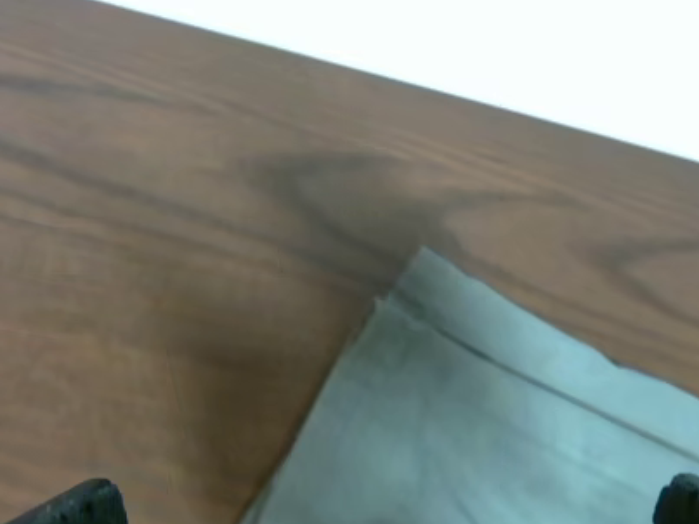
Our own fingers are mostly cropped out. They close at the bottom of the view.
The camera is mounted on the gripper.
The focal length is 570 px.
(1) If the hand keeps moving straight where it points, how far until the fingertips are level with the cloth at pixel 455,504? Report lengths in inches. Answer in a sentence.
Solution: To be level with the cloth at pixel 455,504, the gripper must still advance 5 inches.
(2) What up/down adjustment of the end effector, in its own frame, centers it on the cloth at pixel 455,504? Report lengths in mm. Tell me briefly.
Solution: Move the gripper 117 millimeters down.
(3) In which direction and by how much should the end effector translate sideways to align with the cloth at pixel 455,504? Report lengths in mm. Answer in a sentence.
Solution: The TCP must translate sideways to align with the cloth at pixel 455,504, by 28 millimeters to the right.
